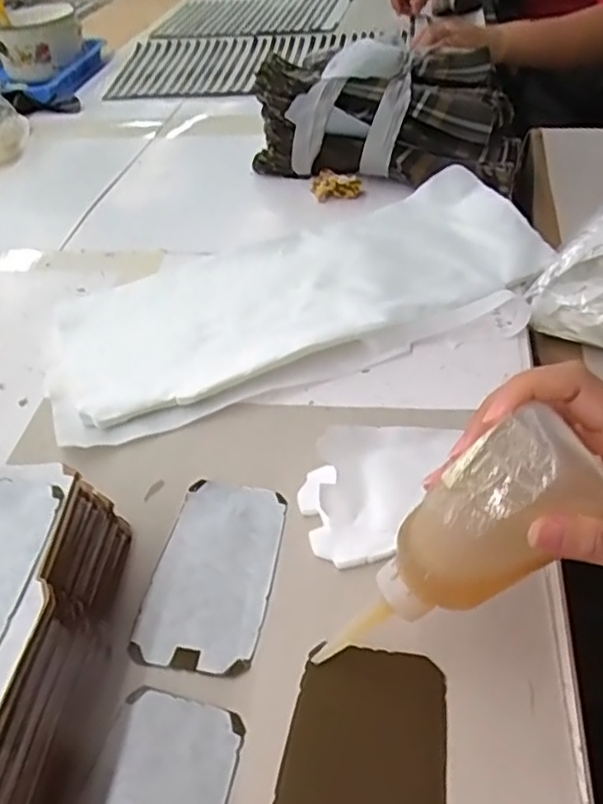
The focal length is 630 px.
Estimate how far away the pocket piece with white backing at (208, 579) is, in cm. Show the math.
Edge pixels: (237, 486), (186, 667)
Real size ≈ 11.3 cm
Size in pixels = sqrt((237 - 186)^2 + (667 - 486)^2) = 188 px
Depth = focal length * real size / size in pixels = 630 * 11.3 / 188 = 37.9 cm
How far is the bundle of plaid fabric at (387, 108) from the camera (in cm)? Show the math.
Edge pixels: (255, 94), (513, 118)
Real size ≈ 29.1 cm
Size in pixels = sqrt((513 - 255)^2 + (118 - 94)^2) = 259 px
Depth = focal length * real size / size in pixels = 630 * 29.1 / 259 = 70.8 cm
